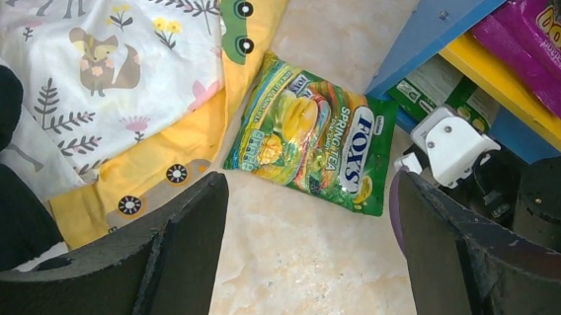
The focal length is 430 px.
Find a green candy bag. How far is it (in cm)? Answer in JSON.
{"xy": [312, 145], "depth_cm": 43.4}
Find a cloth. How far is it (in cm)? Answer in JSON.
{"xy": [106, 27], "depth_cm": 39.5}
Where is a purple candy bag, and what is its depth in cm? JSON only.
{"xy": [489, 32], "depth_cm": 36.1}
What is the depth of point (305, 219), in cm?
43.5
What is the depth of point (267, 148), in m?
0.419
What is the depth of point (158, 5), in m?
0.434
